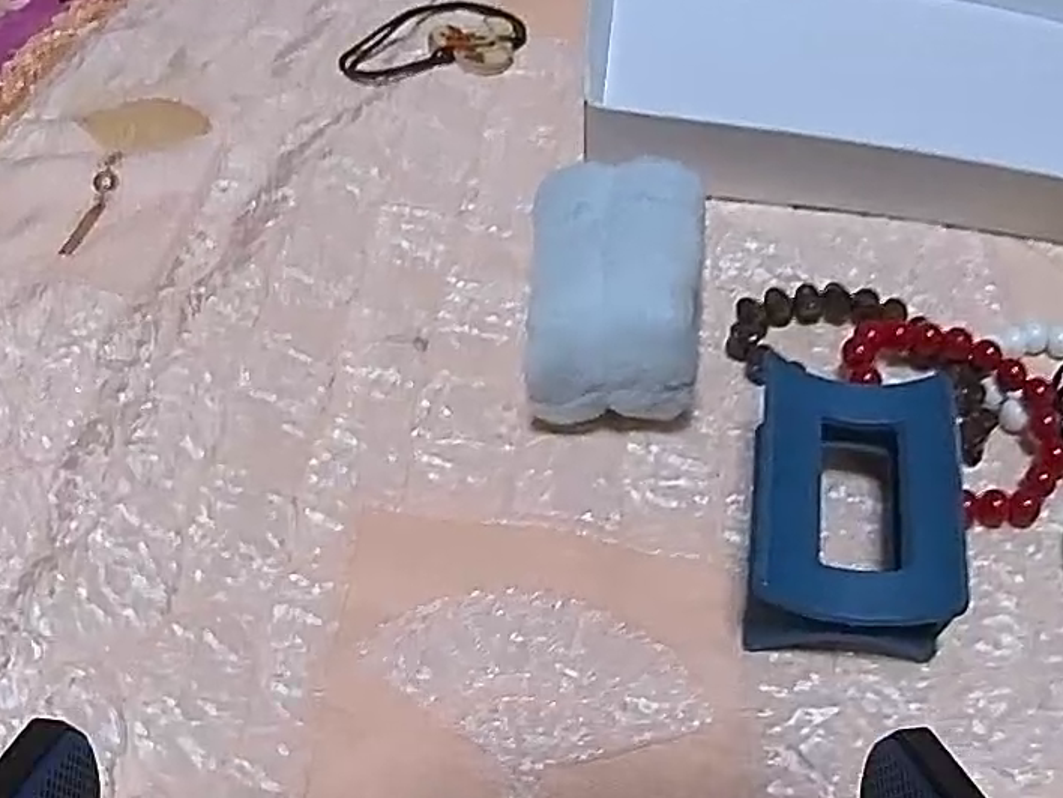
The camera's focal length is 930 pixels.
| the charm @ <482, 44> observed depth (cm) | 35.3 |
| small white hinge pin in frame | no |
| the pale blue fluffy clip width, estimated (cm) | 4.3 |
